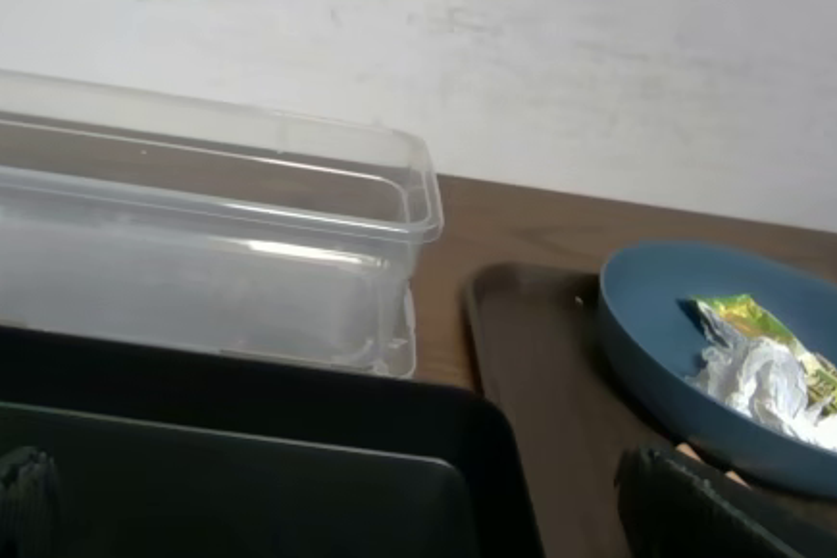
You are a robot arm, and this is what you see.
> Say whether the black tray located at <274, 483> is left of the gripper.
yes
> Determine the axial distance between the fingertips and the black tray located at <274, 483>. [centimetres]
14.0 cm
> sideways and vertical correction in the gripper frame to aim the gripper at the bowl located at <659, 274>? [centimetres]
right: 23.1 cm, then down: 13.4 cm
